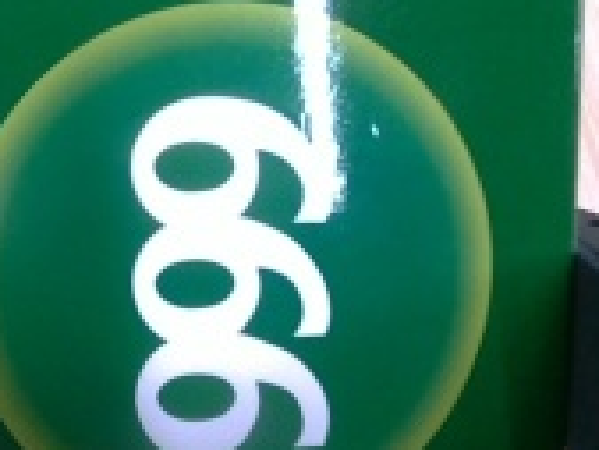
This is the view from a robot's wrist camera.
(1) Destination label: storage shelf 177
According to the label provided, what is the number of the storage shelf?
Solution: Shelf 177
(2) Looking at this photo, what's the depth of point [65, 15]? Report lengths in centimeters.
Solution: Roughly 7.2 cm
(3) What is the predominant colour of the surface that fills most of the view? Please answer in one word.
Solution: Green
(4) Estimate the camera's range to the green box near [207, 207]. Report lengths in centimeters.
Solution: Roughly 7.7 cm
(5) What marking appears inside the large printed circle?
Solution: Three repeated white curved characters
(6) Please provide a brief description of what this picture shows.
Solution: The picture is a close-up of a shiny green surface bearing a large circle with a yellowish edge and sideways white characters, with a bright streak of glare near the top.
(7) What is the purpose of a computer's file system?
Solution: A file system organises how data is stored and retrieved on a storage device.
